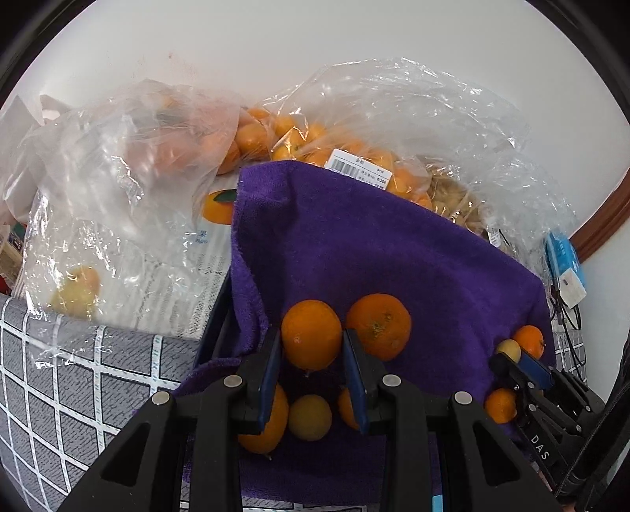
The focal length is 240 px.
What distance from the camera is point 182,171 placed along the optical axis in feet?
0.448

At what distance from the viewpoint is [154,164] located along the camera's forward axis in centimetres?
12.7

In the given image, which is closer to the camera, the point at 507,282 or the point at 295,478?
the point at 295,478

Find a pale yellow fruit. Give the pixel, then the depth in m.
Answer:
(309, 417), 0.103 m

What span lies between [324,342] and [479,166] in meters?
0.275

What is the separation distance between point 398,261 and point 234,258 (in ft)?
0.438

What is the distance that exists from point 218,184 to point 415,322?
0.201 m

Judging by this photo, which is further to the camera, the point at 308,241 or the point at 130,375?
the point at 308,241

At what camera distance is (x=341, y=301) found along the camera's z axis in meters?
0.160

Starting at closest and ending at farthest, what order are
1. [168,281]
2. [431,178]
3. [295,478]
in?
[295,478], [168,281], [431,178]

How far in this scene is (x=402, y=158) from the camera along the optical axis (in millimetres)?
215

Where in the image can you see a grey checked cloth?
[79,386]

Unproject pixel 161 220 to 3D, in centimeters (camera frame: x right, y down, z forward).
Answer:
(-9.8, -3.5, 13.4)

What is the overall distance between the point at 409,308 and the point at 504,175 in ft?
0.752

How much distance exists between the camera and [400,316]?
0.130m

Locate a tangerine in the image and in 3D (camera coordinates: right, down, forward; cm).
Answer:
[311,334], at (0.0, 2.8, 10.9)

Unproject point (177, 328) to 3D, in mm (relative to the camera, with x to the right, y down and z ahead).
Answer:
(-82, 34, 130)

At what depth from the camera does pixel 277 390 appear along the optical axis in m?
0.105

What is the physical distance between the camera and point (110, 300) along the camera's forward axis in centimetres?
12.2

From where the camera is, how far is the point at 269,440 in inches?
3.56
